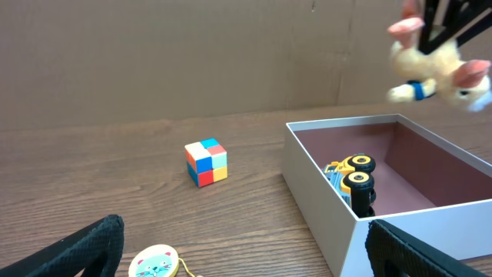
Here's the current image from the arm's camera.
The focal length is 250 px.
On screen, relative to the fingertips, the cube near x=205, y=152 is higher.
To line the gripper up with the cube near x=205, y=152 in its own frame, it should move 6.0 centimeters to the left and 10.9 centimeters down.
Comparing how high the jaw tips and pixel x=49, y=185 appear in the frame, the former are lower.
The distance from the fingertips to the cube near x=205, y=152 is 28.2 centimeters.
